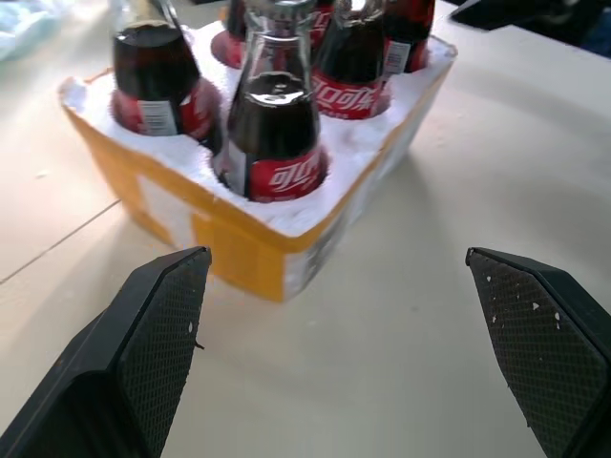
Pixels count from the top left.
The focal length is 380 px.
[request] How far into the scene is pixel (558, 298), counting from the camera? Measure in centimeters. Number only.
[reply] 6.9
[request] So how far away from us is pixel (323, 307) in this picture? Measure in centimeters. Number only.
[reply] 25.5
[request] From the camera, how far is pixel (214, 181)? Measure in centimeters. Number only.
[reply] 18.6
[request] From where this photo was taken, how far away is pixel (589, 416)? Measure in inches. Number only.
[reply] 2.4
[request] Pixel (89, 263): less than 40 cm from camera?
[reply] Yes
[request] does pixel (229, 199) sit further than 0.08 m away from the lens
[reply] Yes
